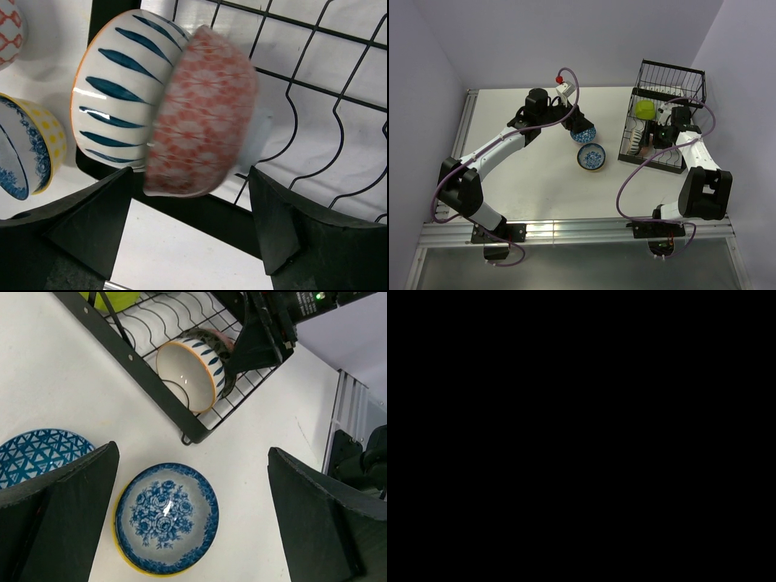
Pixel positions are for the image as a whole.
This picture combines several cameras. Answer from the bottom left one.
the dish rack at (x=119, y=344) horizontal offset from tool tip: 5 inches to the left
end effector to the dish rack at (x=119, y=344) axial: 10 inches
